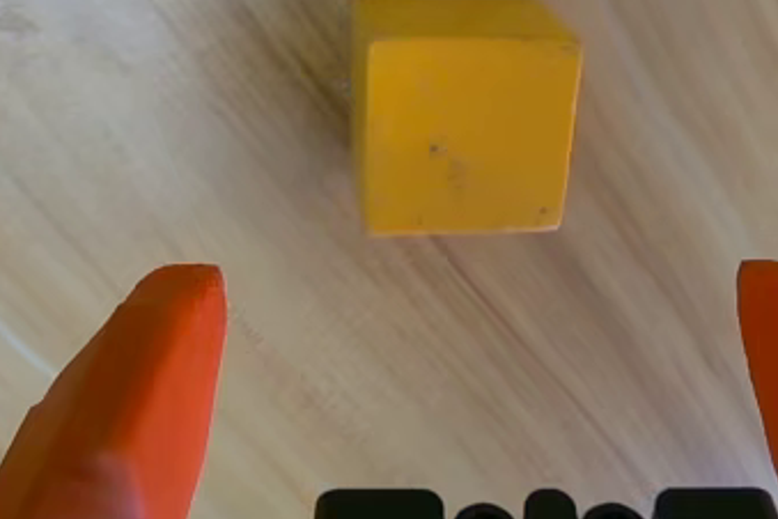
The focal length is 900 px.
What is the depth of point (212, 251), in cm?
21.5
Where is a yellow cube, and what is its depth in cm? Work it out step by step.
Pixel: (464, 81)
Endpoints: (354, 113), (574, 113)
Apparent span = 574 - 354 = 220 px
True span ≈ 4.2 cm
Distance from the camera = focal length * true span / apparent span = 900 * 4.2 / 220 = 17.2 cm
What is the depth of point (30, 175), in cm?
19.9
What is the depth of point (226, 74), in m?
0.20
